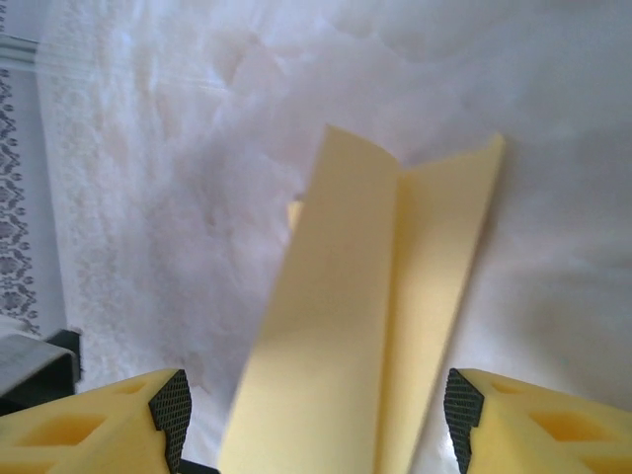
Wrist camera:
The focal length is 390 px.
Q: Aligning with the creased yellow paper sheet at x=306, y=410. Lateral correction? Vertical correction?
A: Left: 0.3 centimeters, then down: 1.9 centimeters.
